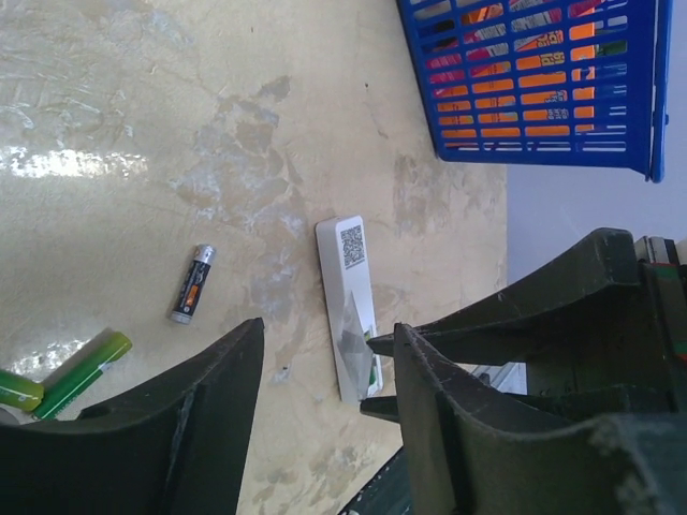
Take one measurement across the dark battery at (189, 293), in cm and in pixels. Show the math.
True span: about 4.2 cm
Opposite edges: (178, 322), (209, 246)
Span in pixels = sqrt((209 - 178)^2 + (322 - 246)^2) = 82 px
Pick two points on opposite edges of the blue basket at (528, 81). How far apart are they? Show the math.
True span: about 20.6 cm
Opposite edges: (421, 91), (666, 91)
Span in pixels = 666 - 421 = 245 px
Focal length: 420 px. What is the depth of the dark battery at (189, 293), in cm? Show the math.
Distance from the camera = focal length * true span / span in pixels = 420 * 4.2 / 82 = 21.5 cm
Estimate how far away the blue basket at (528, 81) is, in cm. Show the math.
Distance from the camera = focal length * true span / span in pixels = 420 * 20.6 / 245 = 35.3 cm
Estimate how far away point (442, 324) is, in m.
0.18
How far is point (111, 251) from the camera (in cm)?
18.8
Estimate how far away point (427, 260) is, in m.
0.47
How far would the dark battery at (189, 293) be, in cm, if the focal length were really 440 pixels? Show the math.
Distance from the camera = focal length * true span / span in pixels = 440 * 4.2 / 82 = 22.5 cm
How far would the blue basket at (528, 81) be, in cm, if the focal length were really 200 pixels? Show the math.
Distance from the camera = focal length * true span / span in pixels = 200 * 20.6 / 245 = 16.8 cm
